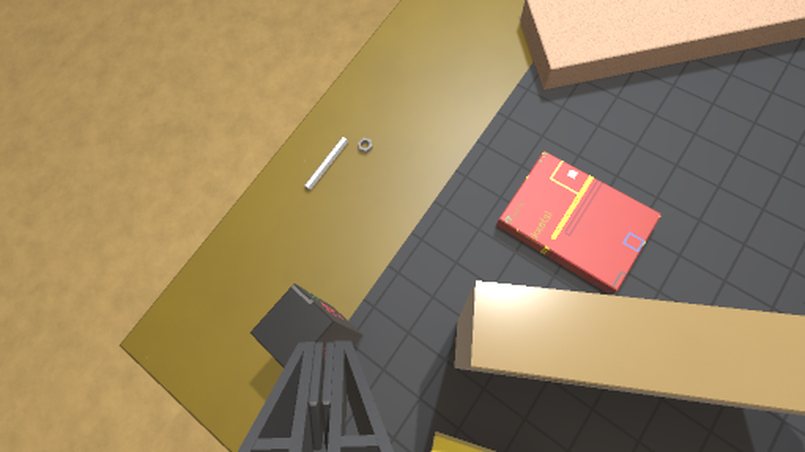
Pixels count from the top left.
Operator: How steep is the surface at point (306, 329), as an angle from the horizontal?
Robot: roughly 0 degrees
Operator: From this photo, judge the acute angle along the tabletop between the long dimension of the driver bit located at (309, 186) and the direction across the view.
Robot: roughly 55 degrees
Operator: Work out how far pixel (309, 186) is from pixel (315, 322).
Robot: roughly 147 mm
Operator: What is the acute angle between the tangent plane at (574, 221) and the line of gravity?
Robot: roughly 90 degrees
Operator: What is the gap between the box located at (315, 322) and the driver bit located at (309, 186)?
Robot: roughly 88 mm
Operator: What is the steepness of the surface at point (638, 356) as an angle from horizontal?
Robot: roughly 0 degrees
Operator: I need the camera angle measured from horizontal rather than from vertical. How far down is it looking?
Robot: roughly 74 degrees
